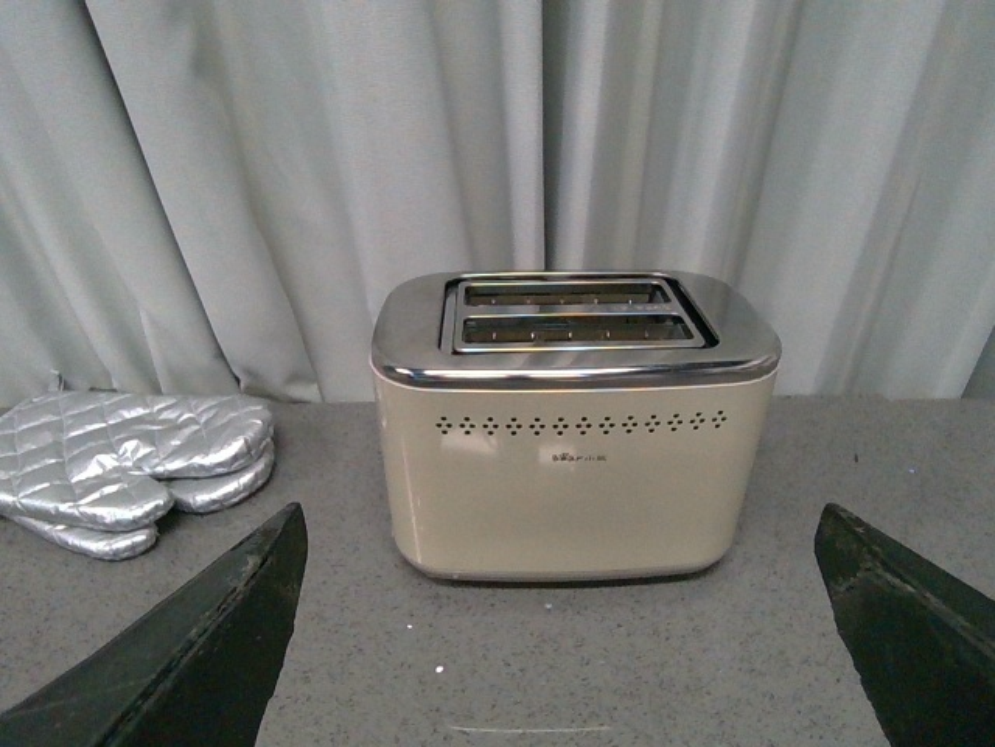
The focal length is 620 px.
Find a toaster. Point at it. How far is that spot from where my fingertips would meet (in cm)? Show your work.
Where the fingertips would meet: pixel (546, 520), depth ≈ 10.0 cm
Toaster: pixel (576, 422), depth ≈ 35.3 cm
Ahead = object depth - fingertip depth = 35.3 - 10.0 = 25.3 cm
Right of the fingertips ≈ 3.6 cm
Down from the fingertips ≈ 0.1 cm
Distance = sqrt(ahead^2 + right^2 + down^2) = sqrt(25.3^2 + 3.6^2 + 0.1^2) = 25.6 cm
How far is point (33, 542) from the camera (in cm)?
47.8
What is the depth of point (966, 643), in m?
0.071
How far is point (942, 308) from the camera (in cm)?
61.4
